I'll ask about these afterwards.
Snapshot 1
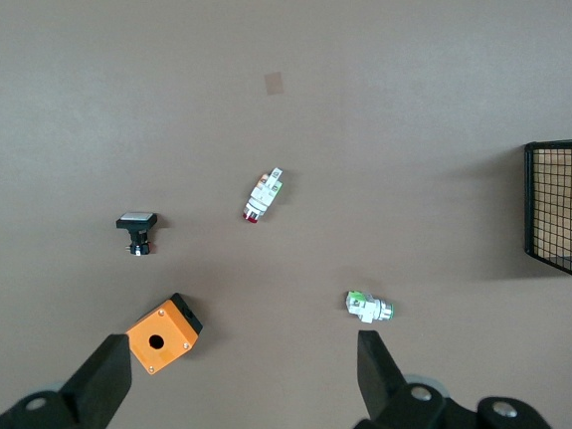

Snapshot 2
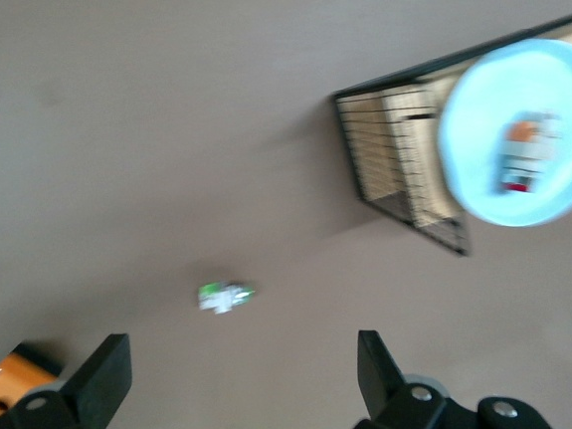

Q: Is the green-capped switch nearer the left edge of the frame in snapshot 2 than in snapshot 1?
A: yes
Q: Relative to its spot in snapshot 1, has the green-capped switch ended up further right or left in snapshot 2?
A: left
